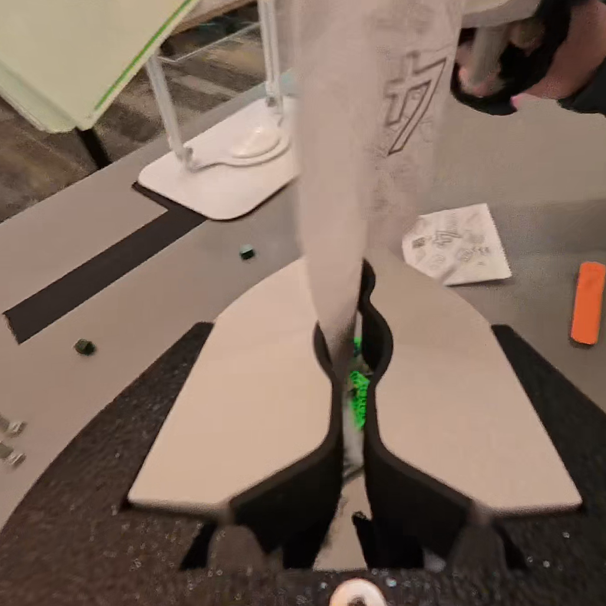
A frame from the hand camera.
I want to know how far the point at (312,128) is from the camera. Measure in mm.
Answer: 70 mm.
Please compute the straight-line distance between the black fingerless glove @ (530,58) and the point at (473,246). Measure in mm.
Answer: 167 mm.
between the black fingerless glove @ (530,58) and the point at (473,246) which is further from camera
Answer: The point at (473,246).
At what distance from the camera does the point at (141,35) appear, in mm?
Answer: 338 mm.
What depth would a depth sensor at the camera report for the point at (586,277), in mm?
Answer: 322 mm.
How much distance separates the camera from the point at (141,135), in mm?
Answer: 2148 mm.
